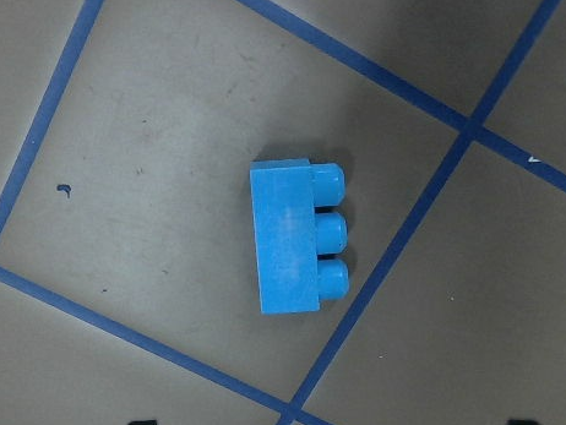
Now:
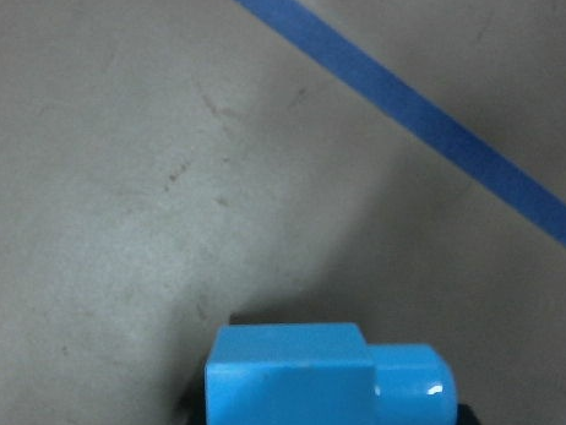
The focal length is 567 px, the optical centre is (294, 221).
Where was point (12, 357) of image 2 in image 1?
[170, 178]
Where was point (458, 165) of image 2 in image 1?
[357, 71]
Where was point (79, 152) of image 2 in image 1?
[187, 84]
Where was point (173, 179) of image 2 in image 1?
[229, 92]
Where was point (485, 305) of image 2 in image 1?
[376, 135]
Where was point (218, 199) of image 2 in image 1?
[250, 98]
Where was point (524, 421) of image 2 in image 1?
[400, 187]
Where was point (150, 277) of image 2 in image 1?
[224, 137]
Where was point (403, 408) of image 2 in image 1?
[335, 176]
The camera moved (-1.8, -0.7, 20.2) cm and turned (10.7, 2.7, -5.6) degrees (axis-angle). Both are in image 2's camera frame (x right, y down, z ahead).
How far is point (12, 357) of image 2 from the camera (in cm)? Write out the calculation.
Same point in image 1: (170, 178)
Lens distortion: small
Without the rotation = (170, 178) rotated by (-10.7, -2.7, 5.6) degrees = (141, 271)
Disparity in x = 141 − 12 = 129 px
Pixels from centre = 141 − 294 = -153 px
Depth = (focal length × move right − pixels from centre × move ahead) ÷ disparity = (567 × (-1.8) − (-153) × 20.2) ÷ 129 = (-1020.6 − (-3090.6)) ÷ 129 = 2070 ÷ 129 = 16.0 cm
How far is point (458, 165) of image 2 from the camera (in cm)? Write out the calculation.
Same point in image 1: (357, 71)
Lens distortion: small
Without the rotation = (357, 71) rotated by (-10.7, -2.7, 5.6) degrees = (337, 186)
Disparity in x = 337 − 458 = -121 px
Pixels from centre = 337 − 294 = 43 px
Depth = (focal length × move right − pixels from centre × move ahead) ÷ disparity = (567 × (-1.8) − 43 × 20.2) ÷ (-121) = (-1020.6 − 868.6) ÷ (-121) = -1889.2 ÷ (-121) = 15.6 cm
